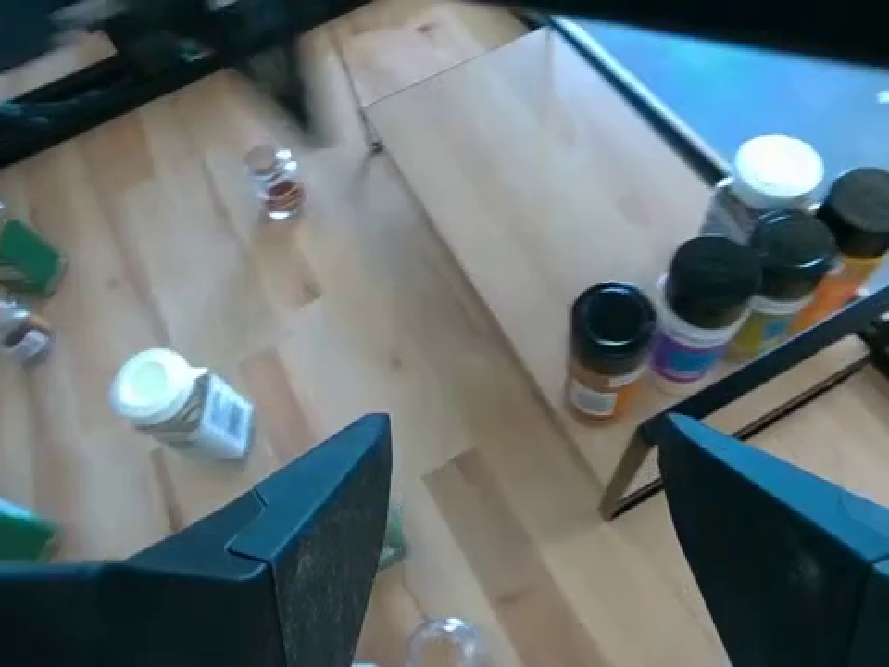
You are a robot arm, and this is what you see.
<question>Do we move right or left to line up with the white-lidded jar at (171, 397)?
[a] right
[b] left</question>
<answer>b</answer>
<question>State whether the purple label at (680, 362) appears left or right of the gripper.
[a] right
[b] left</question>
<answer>a</answer>
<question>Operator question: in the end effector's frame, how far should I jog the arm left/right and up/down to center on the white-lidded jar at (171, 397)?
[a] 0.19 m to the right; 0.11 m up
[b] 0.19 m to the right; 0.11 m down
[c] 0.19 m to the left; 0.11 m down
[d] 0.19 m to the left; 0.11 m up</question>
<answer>c</answer>
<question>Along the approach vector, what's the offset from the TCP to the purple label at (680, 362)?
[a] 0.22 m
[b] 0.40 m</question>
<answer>a</answer>
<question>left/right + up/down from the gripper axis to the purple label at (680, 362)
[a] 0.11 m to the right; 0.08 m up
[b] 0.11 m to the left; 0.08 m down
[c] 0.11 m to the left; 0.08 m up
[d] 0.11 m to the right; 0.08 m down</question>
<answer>d</answer>
